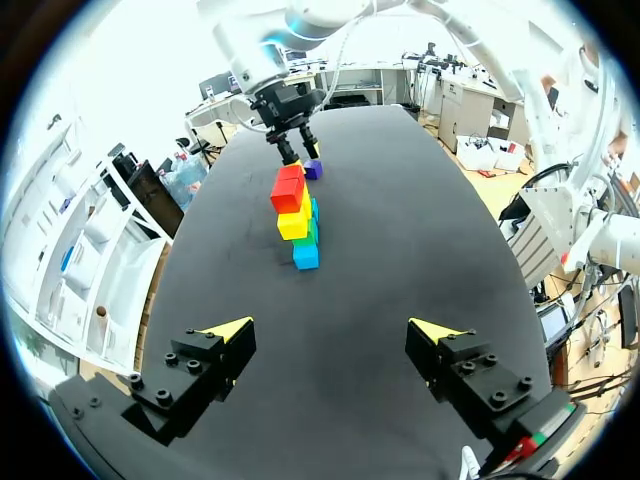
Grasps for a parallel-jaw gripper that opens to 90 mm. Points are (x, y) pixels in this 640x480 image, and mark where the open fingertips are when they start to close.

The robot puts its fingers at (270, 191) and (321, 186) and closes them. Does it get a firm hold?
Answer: Yes

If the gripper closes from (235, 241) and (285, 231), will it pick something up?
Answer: No

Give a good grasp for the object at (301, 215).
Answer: [[270, 208], [312, 202]]

